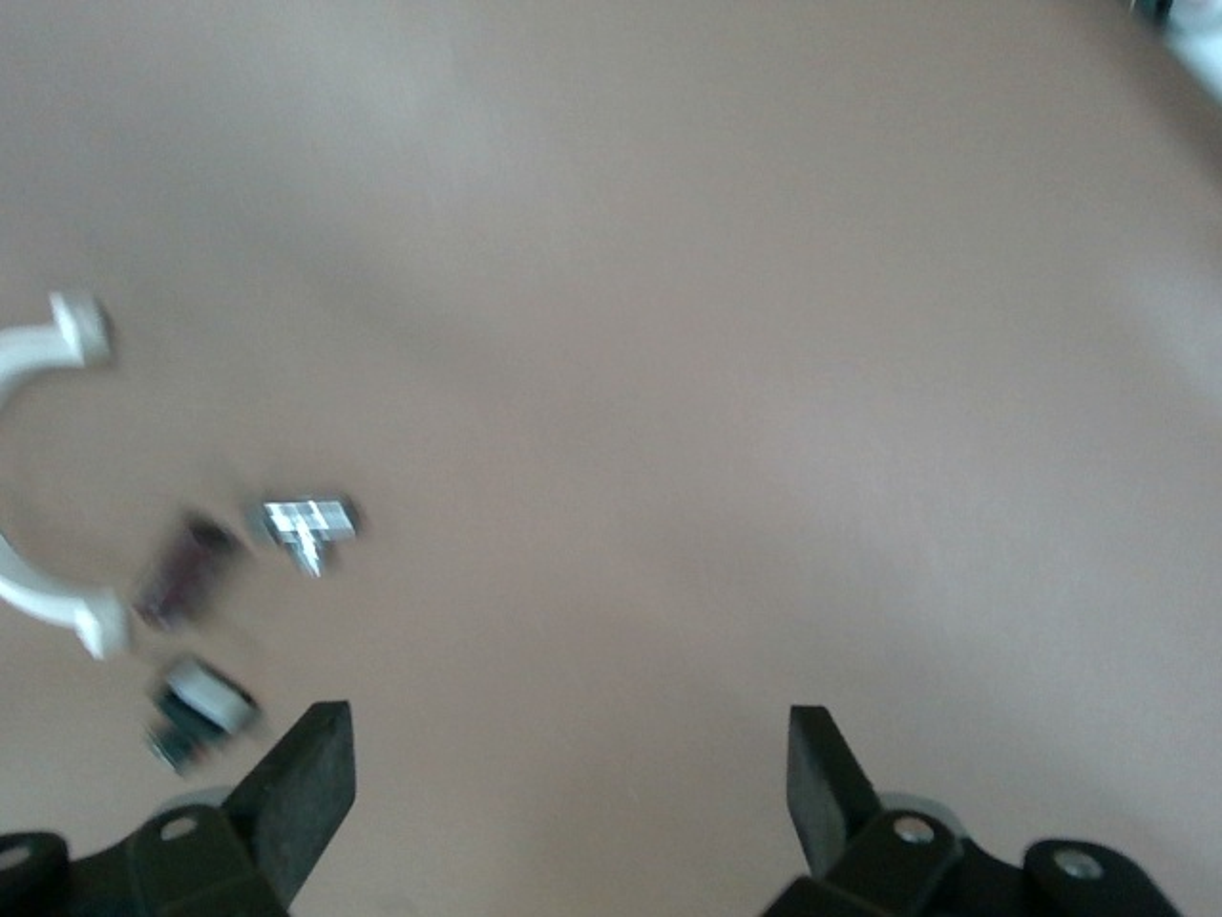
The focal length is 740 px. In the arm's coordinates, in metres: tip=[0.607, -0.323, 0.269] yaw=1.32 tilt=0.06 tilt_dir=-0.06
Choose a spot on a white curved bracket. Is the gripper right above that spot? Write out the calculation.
White curved bracket: at (71, 339)
Where the gripper would land: (594, 507)
Offset right in the picture ≈ -0.281 m
Offset up in the picture ≈ 0.103 m
Picture right, in the arm's axes = (cos(yaw), sin(yaw)) = (cos(1.32), sin(1.32)) = (0.248, 0.969)
Picture up, in the arm's axes = (-sin(yaw), cos(yaw)) = (-0.969, 0.248)
Move = offset right × picture right + offset up × picture up = -0.281 × (0.248, 0.969) + 0.103 × (-0.969, 0.248) = (-0.169, -0.247) m
Target = tip + move = (0.607, -0.323) + (-0.169, -0.247) = (0.438, -0.570) m
Distance to move = √((-0.169)² + (-0.247)²) = 0.299 m
Lined up (within 0.02 m)? 0.299 ≥ 0.02, so no
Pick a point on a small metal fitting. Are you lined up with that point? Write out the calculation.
Small metal fitting: at (308, 526)
Where the gripper would land: (594, 507)
Offset right in the picture ≈ -0.162 m
Offset up in the picture ≈ -0.004 m
Picture right, in the arm's axes = (cos(yaw), sin(yaw)) = (cos(1.32), sin(1.32)) = (0.248, 0.969)
Picture up, in the arm's axes = (-sin(yaw), cos(yaw)) = (-0.969, 0.248)
Move = offset right × picture right + offset up × picture up = -0.162 × (0.248, 0.969) + (-0.004) × (-0.969, 0.248) = (-0.036, -0.158) m
Target = tip + move = (0.607, -0.323) + (-0.036, -0.158) = (0.571, -0.481) m
Distance to move = √((-0.036)² + (-0.158)²) = 0.162 m
Lined up (within 0.02 m)? 0.162 ≥ 0.02, so no
